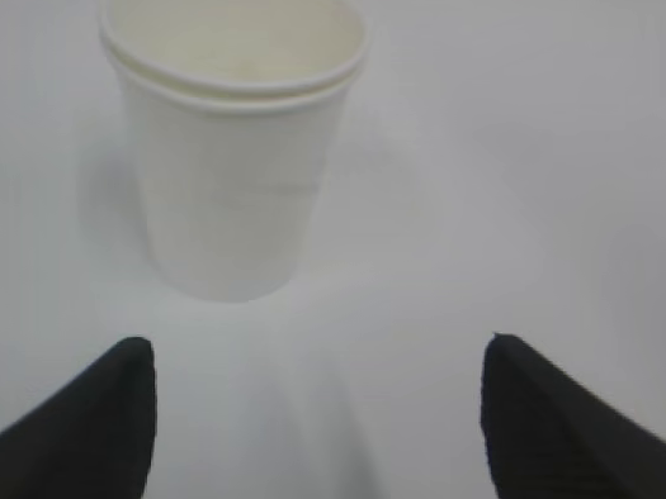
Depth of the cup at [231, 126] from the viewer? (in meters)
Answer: The cup at [231, 126] sits 0.153 meters from the camera.
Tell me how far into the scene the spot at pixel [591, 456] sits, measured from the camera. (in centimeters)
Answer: The depth of the spot at pixel [591, 456] is 8.2 centimeters.
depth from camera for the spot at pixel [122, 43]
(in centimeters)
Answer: The camera is separated from the spot at pixel [122, 43] by 15.0 centimeters.
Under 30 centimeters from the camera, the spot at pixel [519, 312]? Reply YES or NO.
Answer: YES
